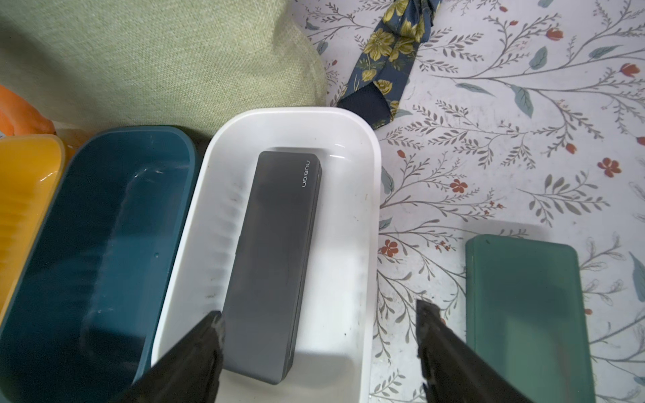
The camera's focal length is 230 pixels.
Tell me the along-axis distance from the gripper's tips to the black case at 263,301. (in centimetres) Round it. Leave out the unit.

8

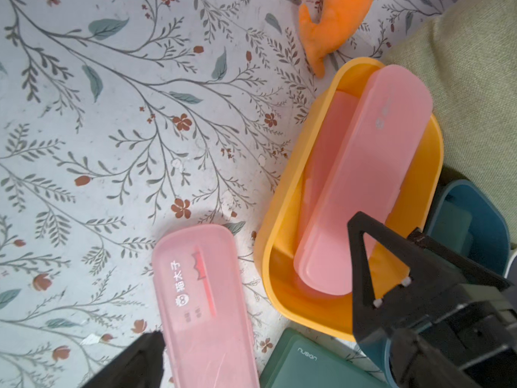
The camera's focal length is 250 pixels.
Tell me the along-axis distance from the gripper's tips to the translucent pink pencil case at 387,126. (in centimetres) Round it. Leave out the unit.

18

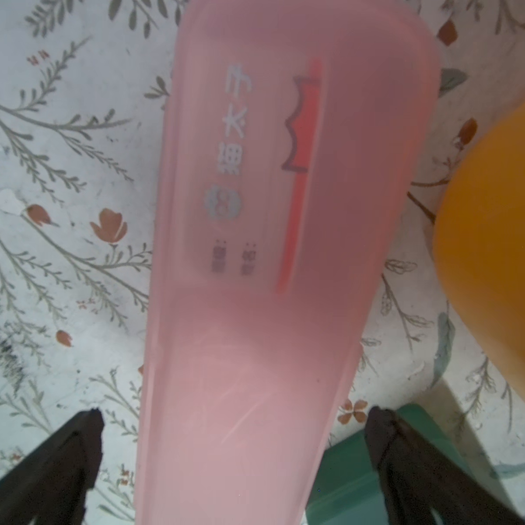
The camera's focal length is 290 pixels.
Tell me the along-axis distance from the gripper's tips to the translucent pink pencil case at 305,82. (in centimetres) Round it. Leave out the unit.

3

